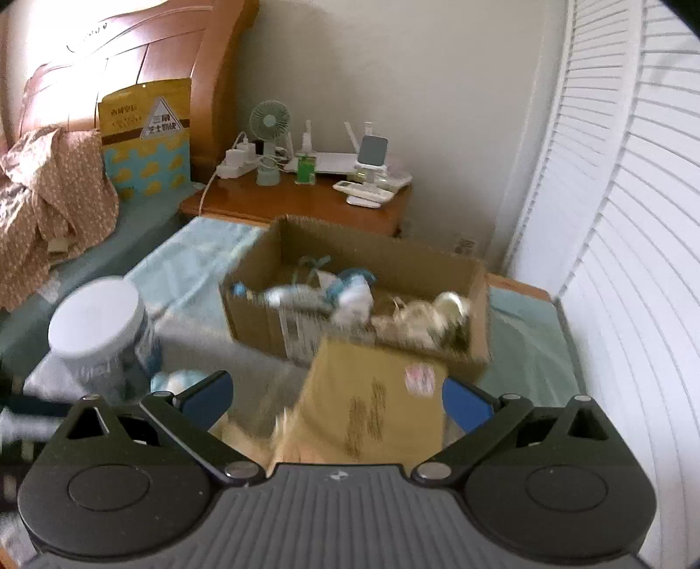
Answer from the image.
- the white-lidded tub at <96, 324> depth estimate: 8.3 in
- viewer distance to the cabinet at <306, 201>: 27.3 in
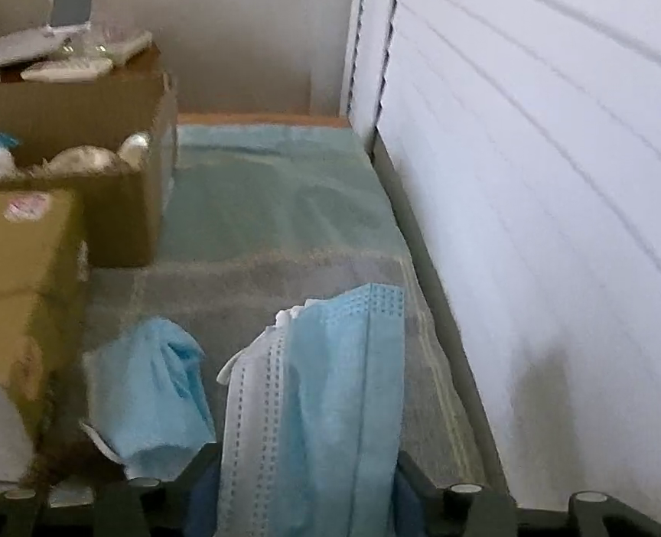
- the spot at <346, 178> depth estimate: 15.9 in
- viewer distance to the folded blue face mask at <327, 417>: 5.0 in
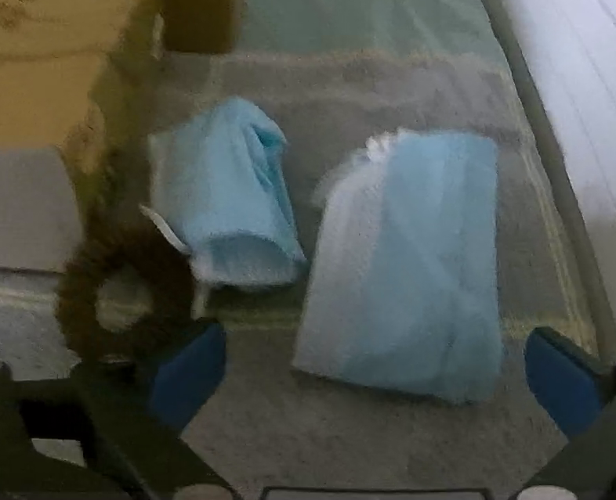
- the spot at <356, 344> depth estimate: 6.2 in
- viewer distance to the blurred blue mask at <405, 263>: 6.3 in
